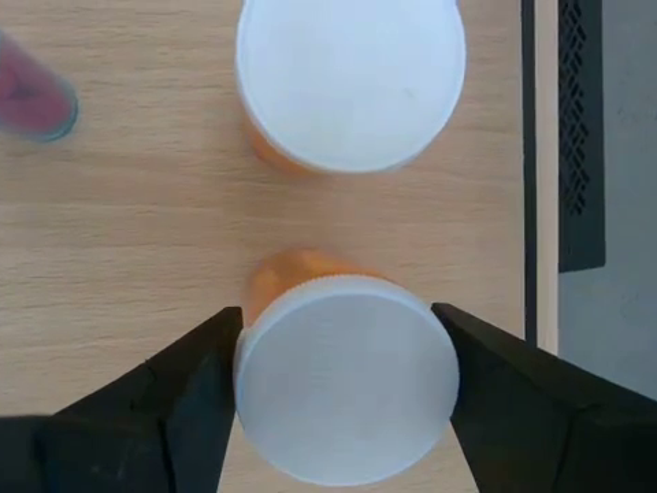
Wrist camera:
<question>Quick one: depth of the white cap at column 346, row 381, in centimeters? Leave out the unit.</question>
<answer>8.0</answer>
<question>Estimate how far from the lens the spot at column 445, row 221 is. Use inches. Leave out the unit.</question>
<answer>6.4</answer>
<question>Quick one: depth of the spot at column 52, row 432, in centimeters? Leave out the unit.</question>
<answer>3.6</answer>
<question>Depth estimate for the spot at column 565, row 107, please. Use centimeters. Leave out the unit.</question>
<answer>51.0</answer>
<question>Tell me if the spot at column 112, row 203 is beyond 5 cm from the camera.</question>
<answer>yes</answer>
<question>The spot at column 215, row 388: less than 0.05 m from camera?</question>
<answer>no</answer>
